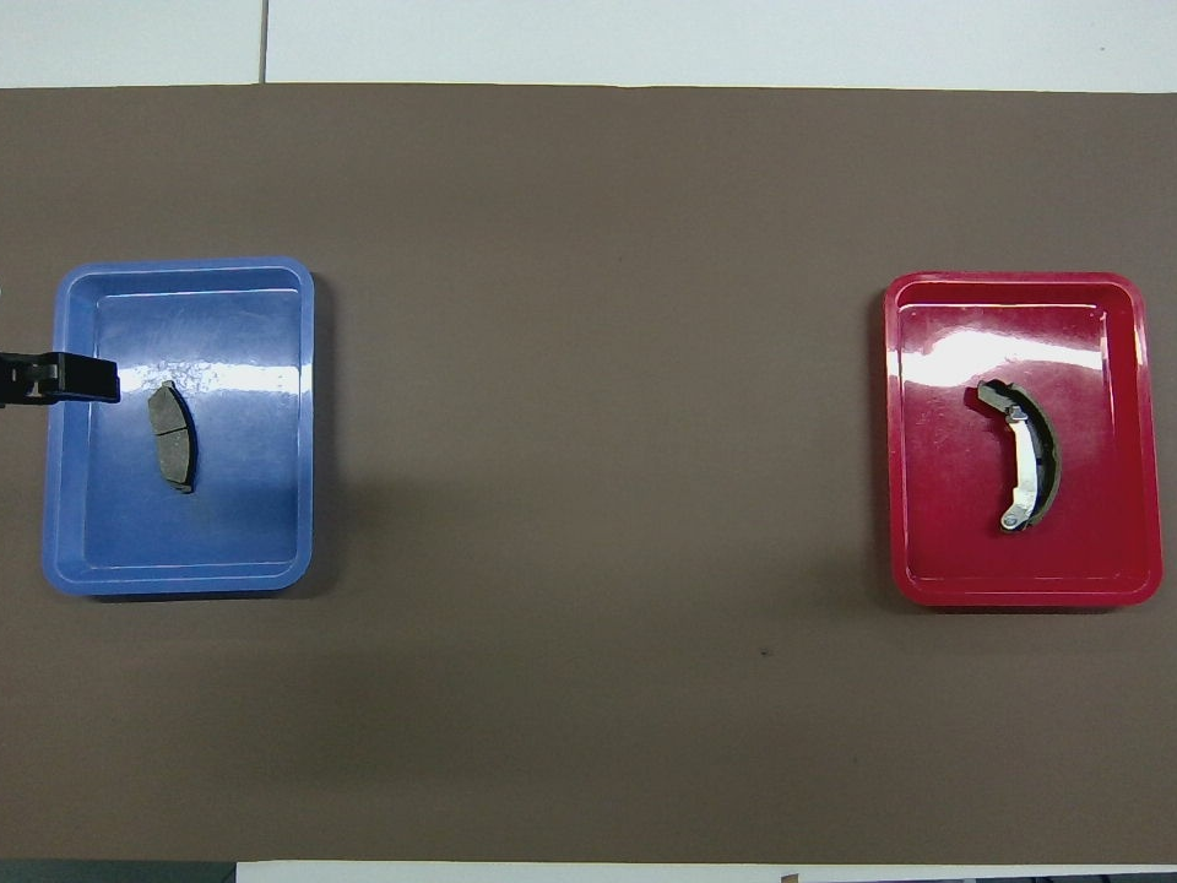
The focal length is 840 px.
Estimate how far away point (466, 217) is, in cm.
88.7
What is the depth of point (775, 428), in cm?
85.7
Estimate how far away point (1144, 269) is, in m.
0.879
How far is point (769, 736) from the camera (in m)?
0.823
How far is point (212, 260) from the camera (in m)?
0.874
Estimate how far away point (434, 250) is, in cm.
88.5
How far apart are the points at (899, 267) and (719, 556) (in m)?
0.356
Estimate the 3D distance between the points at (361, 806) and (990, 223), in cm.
87.0
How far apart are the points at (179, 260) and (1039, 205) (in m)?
0.904
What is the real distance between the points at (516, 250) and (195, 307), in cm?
34.0
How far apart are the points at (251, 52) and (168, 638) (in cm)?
62.5
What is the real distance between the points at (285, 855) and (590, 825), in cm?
29.7
